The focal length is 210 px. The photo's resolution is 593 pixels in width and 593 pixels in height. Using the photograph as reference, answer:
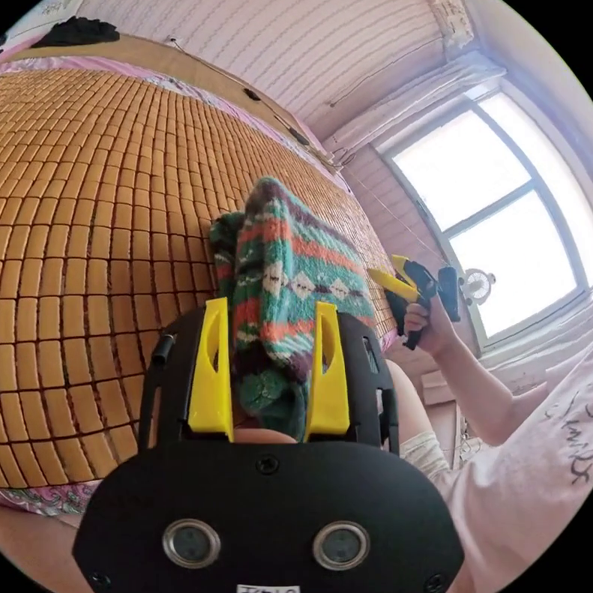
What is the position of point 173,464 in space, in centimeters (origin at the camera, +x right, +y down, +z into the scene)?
(-3.2, 4.5, 3.9)

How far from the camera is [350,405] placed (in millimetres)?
69

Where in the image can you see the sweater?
[284,269]

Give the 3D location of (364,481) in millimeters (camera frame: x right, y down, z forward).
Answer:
(19, 49, 41)

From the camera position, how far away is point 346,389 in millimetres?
74

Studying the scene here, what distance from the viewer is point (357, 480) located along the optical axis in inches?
1.64

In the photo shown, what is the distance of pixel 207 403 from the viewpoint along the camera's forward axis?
0.06m

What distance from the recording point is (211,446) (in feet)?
0.15

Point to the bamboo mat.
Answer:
(48, 232)

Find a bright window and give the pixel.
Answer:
[505,209]

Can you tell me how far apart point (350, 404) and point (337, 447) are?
2.0 centimetres

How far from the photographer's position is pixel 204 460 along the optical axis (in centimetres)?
4.2

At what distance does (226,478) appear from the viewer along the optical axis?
39 mm

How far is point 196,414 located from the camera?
0.06 meters
